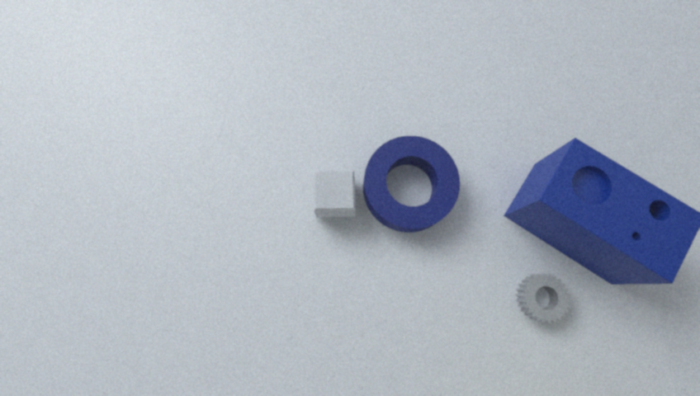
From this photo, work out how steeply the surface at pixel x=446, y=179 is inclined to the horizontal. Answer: about 0°
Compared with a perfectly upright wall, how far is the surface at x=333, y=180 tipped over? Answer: about 90°
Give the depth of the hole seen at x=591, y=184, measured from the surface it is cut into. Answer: about 0.5 cm
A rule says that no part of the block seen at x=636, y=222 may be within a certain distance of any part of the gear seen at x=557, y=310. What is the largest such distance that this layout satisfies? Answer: about 1.8 cm
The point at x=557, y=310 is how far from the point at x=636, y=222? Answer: about 6.7 cm
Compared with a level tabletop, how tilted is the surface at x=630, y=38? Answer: about 0°
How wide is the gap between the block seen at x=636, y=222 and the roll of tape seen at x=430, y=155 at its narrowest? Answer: about 3.5 cm
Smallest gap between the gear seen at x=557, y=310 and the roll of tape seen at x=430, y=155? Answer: about 6.2 cm
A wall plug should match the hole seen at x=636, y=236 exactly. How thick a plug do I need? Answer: about 0.5 cm
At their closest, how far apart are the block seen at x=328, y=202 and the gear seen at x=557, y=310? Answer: about 11.1 cm
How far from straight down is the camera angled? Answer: about 12°
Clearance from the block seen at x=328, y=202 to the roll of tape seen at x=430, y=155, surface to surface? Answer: about 0.6 cm
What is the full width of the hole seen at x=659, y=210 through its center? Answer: about 1.1 cm
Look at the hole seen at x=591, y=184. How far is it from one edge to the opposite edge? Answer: about 2.1 cm
